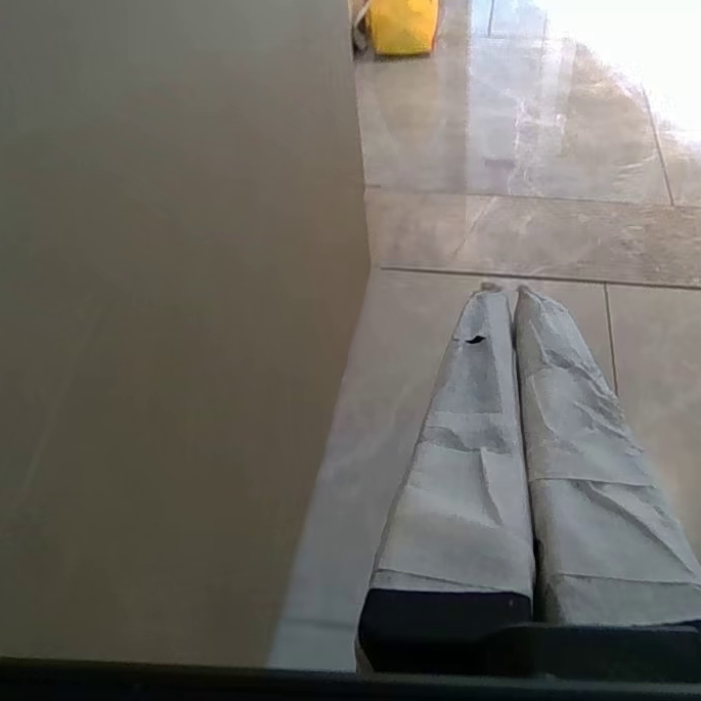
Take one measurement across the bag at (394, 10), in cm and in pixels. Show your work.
True size ≈ 18.5 cm
Endpoints: (368, 10), (438, 10)
Size in the image = 438 - 368 = 70 px
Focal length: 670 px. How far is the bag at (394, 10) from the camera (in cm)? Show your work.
Distance = focal length * true size / size in the image = 670 * 18.5 / 70 = 177.1 cm
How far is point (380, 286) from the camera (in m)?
1.129
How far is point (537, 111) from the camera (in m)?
1.583
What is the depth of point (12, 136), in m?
0.283
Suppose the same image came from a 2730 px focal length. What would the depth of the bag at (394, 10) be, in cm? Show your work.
Distance = focal length * true size / size in the image = 2730 * 18.5 / 70 = 721.5 cm
